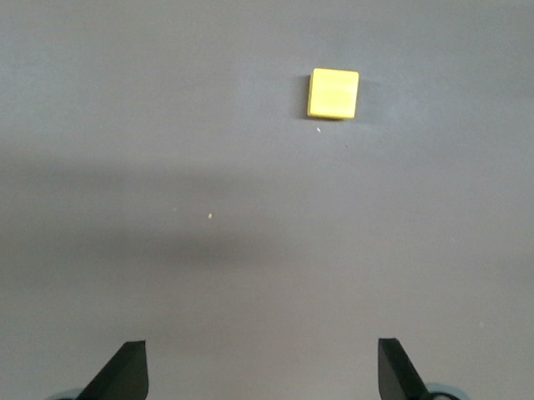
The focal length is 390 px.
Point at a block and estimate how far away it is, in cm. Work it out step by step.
Pixel: (333, 94)
Edge pixels: (307, 92), (358, 96)
Apparent size = sqrt((358 - 307)^2 + (96 - 92)^2) = 51 px
Physical size: about 5.6 cm
Depth = focal length * physical size / apparent size = 390 * 5.6 / 51 = 42.8 cm
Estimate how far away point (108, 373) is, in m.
0.123
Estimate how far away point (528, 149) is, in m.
0.487
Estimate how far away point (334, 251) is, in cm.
50.6
